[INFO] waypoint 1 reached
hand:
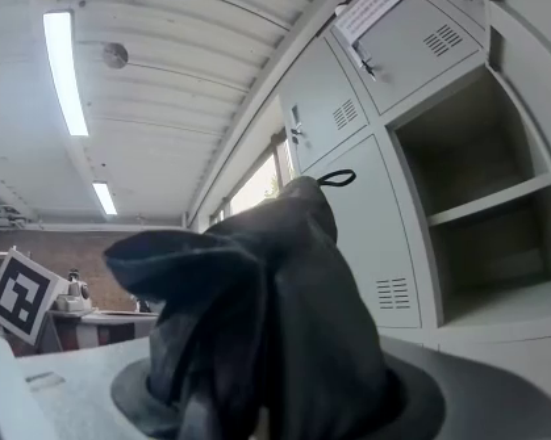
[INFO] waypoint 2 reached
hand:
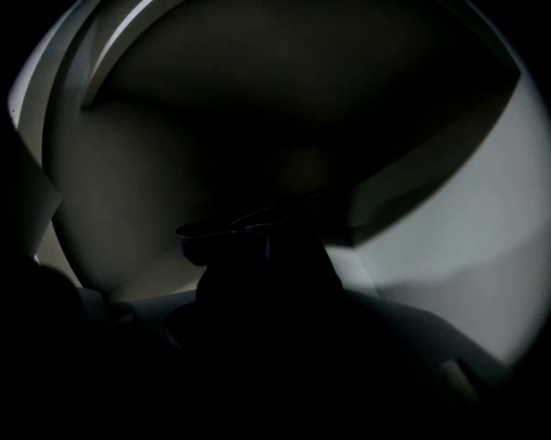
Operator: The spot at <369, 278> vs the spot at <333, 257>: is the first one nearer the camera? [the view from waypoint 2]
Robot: yes
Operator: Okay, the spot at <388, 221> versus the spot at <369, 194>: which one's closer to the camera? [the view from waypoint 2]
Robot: the spot at <388, 221>
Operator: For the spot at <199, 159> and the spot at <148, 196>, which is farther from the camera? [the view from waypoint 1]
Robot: the spot at <148, 196>
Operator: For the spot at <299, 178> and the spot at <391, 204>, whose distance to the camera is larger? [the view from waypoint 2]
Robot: the spot at <299, 178>
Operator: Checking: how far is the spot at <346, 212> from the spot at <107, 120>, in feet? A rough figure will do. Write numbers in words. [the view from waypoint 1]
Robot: nine feet
